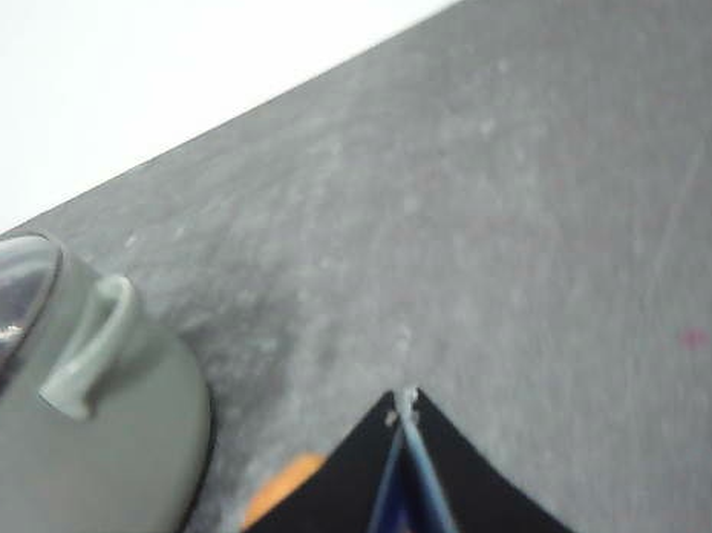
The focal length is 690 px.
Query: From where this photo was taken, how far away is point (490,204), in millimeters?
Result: ~446 millimeters
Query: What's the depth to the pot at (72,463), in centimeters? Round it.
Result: ~32 centimeters
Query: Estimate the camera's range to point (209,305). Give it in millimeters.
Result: ~554 millimeters
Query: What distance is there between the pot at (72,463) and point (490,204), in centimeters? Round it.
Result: ~28 centimeters
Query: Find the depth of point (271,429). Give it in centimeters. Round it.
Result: ~41 centimeters
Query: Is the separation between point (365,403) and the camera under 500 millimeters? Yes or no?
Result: yes
